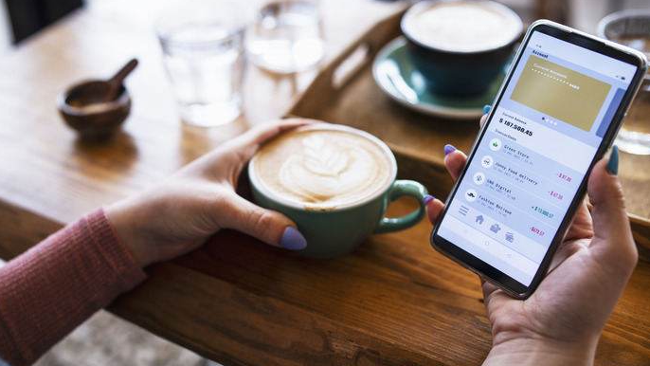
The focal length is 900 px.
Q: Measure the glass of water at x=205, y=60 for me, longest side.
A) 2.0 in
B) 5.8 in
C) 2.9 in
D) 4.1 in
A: D)
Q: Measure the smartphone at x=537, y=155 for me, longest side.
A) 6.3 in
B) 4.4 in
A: A)
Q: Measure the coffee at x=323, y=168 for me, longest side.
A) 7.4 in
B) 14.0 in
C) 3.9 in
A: C)
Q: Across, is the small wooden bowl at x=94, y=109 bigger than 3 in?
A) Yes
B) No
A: B)
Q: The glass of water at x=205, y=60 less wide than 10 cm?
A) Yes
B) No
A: A)
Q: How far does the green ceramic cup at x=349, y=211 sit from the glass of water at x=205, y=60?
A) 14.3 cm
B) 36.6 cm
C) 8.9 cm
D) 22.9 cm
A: D)
